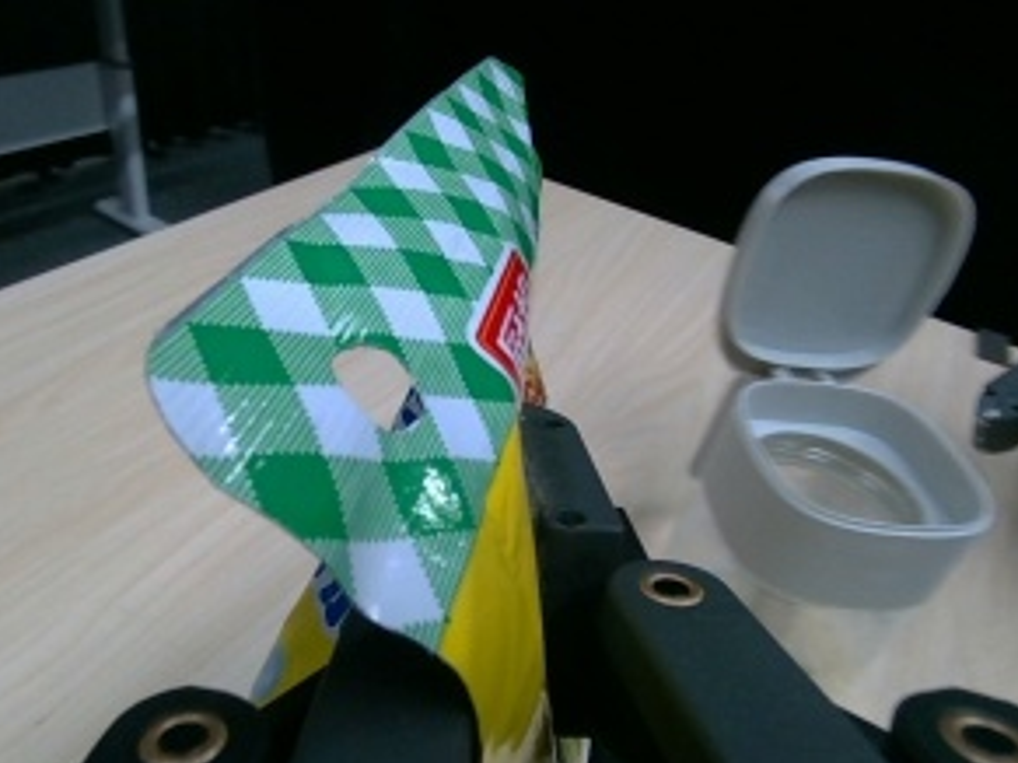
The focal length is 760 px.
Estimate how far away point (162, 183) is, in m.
2.083
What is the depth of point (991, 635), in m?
0.329
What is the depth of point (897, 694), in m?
0.300
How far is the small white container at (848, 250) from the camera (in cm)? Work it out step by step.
True size ~ 14.3 cm
Edge pixels: (844, 159), (844, 607)
Size in the image = 607 - 159 = 448 px
Depth = focal length * true size / size in the image = 760 * 14.3 / 448 = 24.3 cm
